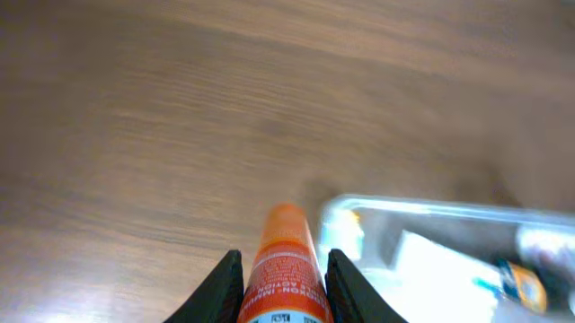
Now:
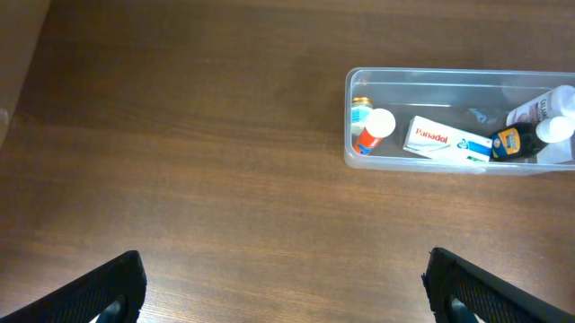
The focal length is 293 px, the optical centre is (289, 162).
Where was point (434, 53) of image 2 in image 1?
[440, 128]
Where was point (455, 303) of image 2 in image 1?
on the gripper
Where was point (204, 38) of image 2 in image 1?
[114, 74]
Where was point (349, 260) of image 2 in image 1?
out of view
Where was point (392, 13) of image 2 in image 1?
[392, 62]
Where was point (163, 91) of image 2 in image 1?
[47, 159]
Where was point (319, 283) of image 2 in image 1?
out of view
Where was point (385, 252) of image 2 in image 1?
out of view
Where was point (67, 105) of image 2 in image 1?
out of view
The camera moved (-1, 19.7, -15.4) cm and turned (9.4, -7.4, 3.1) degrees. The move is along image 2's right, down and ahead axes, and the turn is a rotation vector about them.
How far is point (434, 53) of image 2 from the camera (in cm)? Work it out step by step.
In image 1: (440, 128)
Lens distortion: small
Without the rotation = (440, 128) rotated by (-9.4, 7.4, -3.1) degrees = (489, 166)
Shift in y = 166 - 53 = 113 px
Pixels from centre = 166 - 162 = 4 px
Depth = (focal length · move down - pixels from centre · move ahead) / shift = (293 · 19.7 - 4 · (-15.4)) / 113 = (5772.1 - (-61.6)) / 113 = 5833.7 / 113 = 51.6 cm
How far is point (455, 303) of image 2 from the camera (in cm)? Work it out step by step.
In image 1: it moves with the camera, so can't triangulate
Depth ≈ 8.1 cm
